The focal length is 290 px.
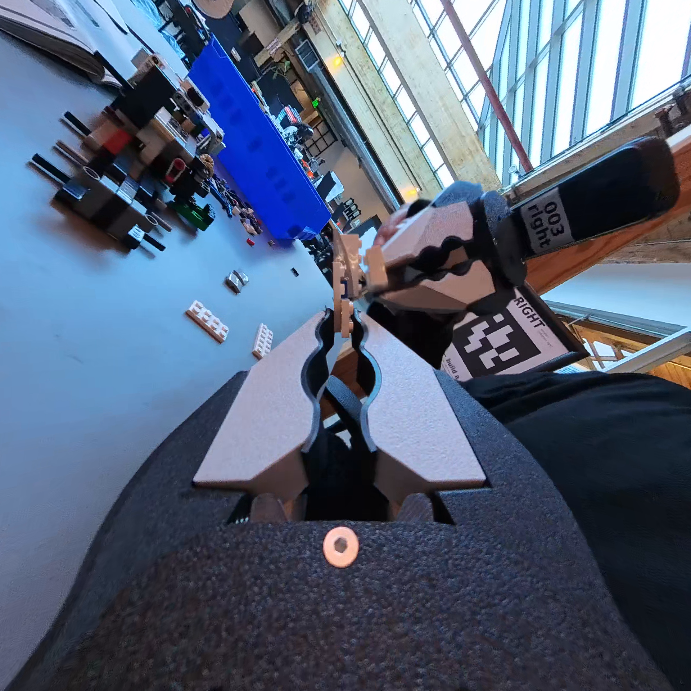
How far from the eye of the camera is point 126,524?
0.056 meters

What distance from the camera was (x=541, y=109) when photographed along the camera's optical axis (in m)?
4.207

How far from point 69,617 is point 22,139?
23.0 cm

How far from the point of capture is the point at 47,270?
0.424ft

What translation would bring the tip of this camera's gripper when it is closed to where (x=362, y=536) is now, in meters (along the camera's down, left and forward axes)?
(0.048, -0.003, -0.101)

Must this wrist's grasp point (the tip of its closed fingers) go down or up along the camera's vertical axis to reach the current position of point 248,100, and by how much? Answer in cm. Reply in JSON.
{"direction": "up", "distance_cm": 36.6}

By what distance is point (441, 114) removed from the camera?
4551 mm

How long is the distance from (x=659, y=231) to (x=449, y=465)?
170.85 inches

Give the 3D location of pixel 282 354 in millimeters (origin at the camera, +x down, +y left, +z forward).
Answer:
(3, 22, 103)

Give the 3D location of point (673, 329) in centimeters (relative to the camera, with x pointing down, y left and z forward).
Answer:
(-11.7, -238.6, 211.1)

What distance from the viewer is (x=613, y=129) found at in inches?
98.79

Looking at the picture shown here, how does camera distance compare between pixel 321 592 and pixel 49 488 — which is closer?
pixel 321 592

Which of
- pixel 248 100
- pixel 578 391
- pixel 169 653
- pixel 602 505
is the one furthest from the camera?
pixel 248 100

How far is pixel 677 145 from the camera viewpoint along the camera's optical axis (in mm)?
756

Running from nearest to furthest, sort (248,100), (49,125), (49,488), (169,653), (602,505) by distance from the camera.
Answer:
1. (169,653)
2. (49,488)
3. (49,125)
4. (602,505)
5. (248,100)

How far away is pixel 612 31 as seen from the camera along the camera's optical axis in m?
3.185

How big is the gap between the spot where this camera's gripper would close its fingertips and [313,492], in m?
0.166

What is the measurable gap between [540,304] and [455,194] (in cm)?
62.2

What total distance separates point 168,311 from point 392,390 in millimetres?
161

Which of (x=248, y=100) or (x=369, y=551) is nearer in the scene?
(x=369, y=551)

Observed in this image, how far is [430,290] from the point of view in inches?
6.09

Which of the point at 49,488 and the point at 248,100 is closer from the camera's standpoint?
the point at 49,488

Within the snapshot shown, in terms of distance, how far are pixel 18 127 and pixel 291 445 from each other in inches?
9.30

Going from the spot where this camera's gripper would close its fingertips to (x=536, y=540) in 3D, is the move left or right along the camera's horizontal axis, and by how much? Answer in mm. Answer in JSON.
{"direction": "right", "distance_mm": 36}

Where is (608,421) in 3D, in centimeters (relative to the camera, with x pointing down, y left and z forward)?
(7.1, -24.6, 27.2)

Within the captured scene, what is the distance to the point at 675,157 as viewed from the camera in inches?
29.87

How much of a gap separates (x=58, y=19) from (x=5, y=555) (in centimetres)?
35.5
